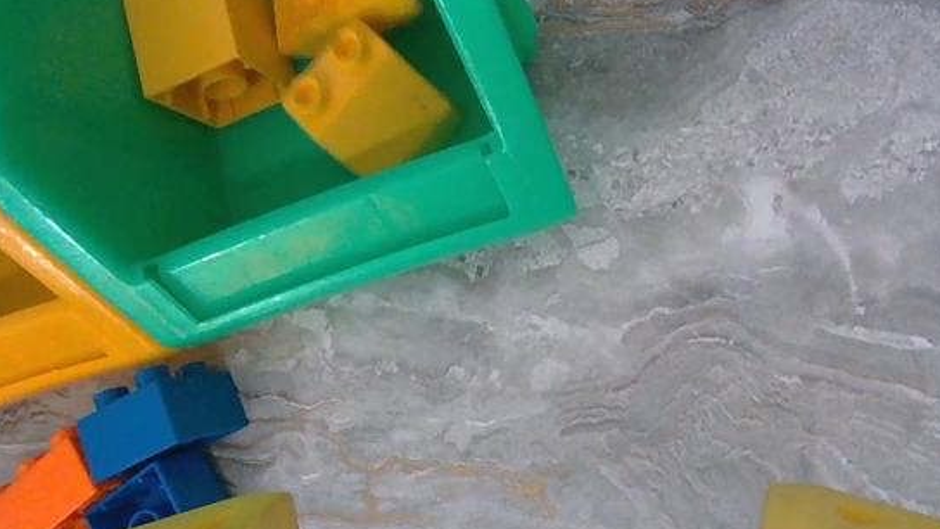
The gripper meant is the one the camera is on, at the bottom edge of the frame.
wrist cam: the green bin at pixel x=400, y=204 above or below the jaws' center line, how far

Target offset 1.6 centimeters up.

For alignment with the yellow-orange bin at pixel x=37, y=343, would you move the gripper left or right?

It's left for the yellow-orange bin at pixel x=37, y=343.

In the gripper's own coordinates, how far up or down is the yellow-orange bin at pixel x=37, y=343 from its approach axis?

Move 2.8 centimeters down.

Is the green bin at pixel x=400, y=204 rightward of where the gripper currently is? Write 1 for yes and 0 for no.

0

